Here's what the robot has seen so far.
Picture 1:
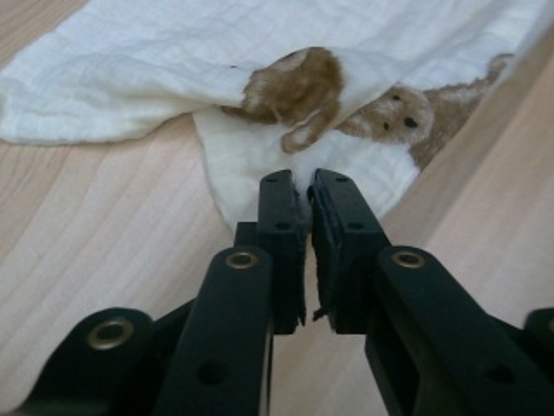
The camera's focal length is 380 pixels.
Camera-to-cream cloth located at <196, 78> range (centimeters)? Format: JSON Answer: {"answer_cm": 16.1}
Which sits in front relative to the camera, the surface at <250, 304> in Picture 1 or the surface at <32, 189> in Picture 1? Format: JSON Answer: {"answer": "surface at <250, 304> in Picture 1"}
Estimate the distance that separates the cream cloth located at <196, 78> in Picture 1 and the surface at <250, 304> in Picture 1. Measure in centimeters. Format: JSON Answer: {"answer_cm": 12.5}
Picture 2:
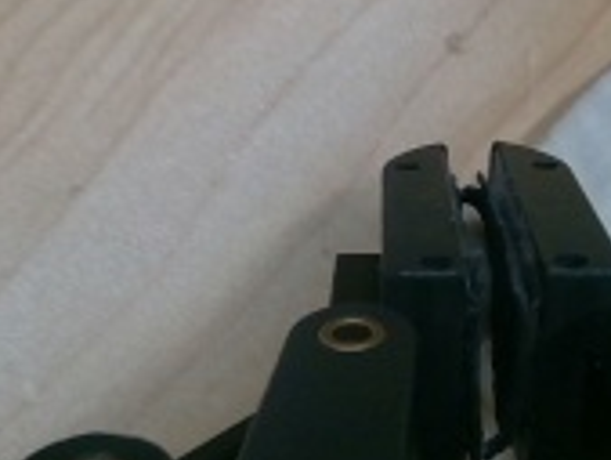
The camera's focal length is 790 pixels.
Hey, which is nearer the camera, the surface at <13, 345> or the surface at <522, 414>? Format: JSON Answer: {"answer": "surface at <522, 414>"}
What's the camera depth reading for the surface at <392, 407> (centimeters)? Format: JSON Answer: {"answer_cm": 6.6}
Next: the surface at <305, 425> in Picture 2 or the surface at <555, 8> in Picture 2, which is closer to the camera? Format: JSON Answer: {"answer": "surface at <305, 425> in Picture 2"}
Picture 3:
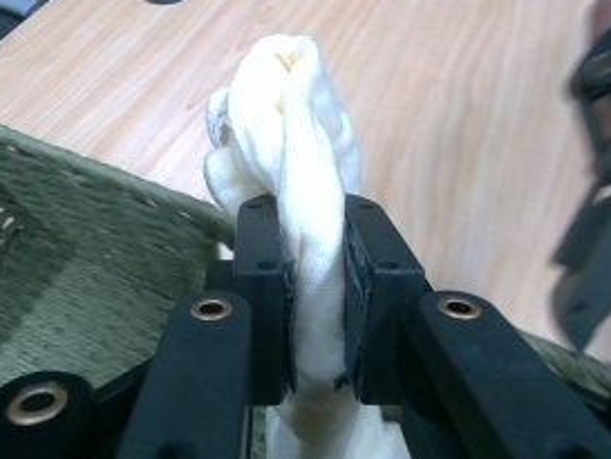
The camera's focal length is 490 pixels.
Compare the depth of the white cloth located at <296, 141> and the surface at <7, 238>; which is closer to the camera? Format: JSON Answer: {"answer": "white cloth located at <296, 141>"}
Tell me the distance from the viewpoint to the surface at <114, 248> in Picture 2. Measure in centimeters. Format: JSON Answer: {"answer_cm": 11.5}
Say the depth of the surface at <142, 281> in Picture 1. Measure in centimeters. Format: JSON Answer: {"answer_cm": 15.1}
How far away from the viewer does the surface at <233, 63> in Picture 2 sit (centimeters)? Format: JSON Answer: {"answer_cm": 12.5}
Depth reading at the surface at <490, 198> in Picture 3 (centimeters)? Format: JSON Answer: {"answer_cm": 33.3}
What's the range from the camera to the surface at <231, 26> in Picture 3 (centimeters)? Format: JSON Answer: {"answer_cm": 41.6}
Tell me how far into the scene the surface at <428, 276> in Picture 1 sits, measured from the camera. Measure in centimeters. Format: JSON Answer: {"answer_cm": 7.0}
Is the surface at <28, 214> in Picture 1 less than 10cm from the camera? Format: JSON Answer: {"answer": false}
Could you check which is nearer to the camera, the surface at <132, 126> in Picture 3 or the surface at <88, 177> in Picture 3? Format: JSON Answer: {"answer": "surface at <88, 177> in Picture 3"}
